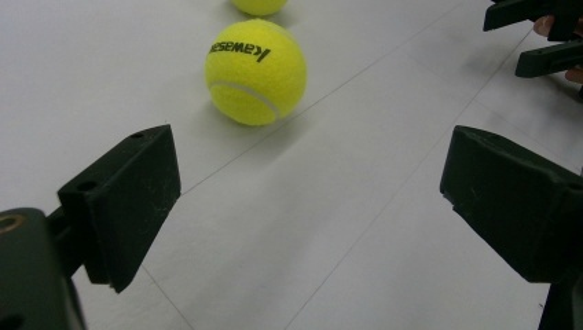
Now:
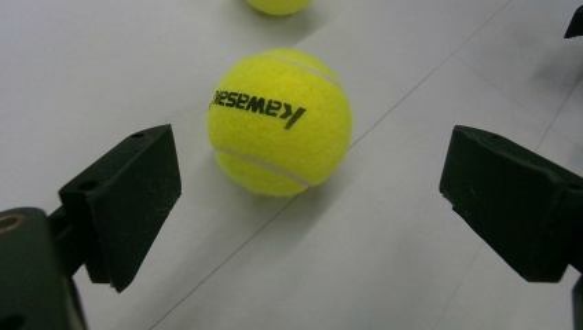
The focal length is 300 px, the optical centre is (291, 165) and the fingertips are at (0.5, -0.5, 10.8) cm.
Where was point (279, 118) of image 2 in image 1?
[253, 55]
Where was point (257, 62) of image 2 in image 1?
[239, 24]
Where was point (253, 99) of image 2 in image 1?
[236, 44]
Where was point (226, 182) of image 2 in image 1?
[217, 122]
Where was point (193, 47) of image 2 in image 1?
[192, 36]
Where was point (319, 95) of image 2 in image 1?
[280, 43]
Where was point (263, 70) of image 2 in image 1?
[242, 27]
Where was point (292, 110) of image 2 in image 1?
[261, 50]
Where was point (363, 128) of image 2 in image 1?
[324, 93]
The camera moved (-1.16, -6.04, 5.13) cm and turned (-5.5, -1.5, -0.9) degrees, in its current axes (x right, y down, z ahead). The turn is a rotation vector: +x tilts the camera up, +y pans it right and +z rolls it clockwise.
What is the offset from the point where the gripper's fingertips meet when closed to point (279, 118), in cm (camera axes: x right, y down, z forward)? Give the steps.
In image 1: (253, 55)
Lens distortion: small
With the camera's turn undone = (253, 55) rotated by (5.5, 1.5, 0.9) degrees = (262, 21)
Parallax in y = 21 - 118 = -97 px
Pixels from centre = 21 - 165 = -144 px
Depth = (focal length * move down - pixels from centre * move ahead) / parallax = (300 * (-6.04) - (-144) * 5.13) / (-97) = (-1812 - (-738.72)) / (-97) = -1073.28 / (-97) = 11.1 cm
Right of the camera = (x - centre x) * depth / focal length = (279 - 291) * 11.1 / 300 = -0.4 cm
Down from the camera = (y - centre y) * depth / focal length = (118 - 165) * 11.1 / 300 = -1.7 cm
From the fingertips = (right, down, depth) - fingertips = (-0.4, -1.7, 11.1) - (0.5, -0.5, 10.8) = (-0.9, -1.2, 0.3) cm
Would the fingertips close on that exact spot? maybe
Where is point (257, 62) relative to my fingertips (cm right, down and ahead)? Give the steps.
In image 1: (239, 24)
Lens distortion: small
With the camera's turn undone = (239, 24) rotated by (5.5, 1.5, 0.9) degrees = (247, -13)
Parallax in y = -13 - 62 = -75 px
Pixels from centre = -13 - 165 = -178 px
Depth = (focal length * move down - pixels from centre * move ahead) / parallax = (300 * (-6.04) - (-178) * 5.13) / (-75) = (-1812 - (-913.14)) / (-75) = -898.86 / (-75) = 12.0 cm
Right of the camera = (x - centre x) * depth / focal length = (257 - 291) * 12.0 / 300 = -1.4 cm
Down from the camera = (y - centre y) * depth / focal length = (62 - 165) * 12.0 / 300 = -4.1 cm
From the fingertips = (right, down, depth) - fingertips = (-1.4, -4.1, 12.0) - (0.5, -0.5, 10.8) = (-1.9, -3.6, 1.2) cm
Would the fingertips close on that exact spot? no
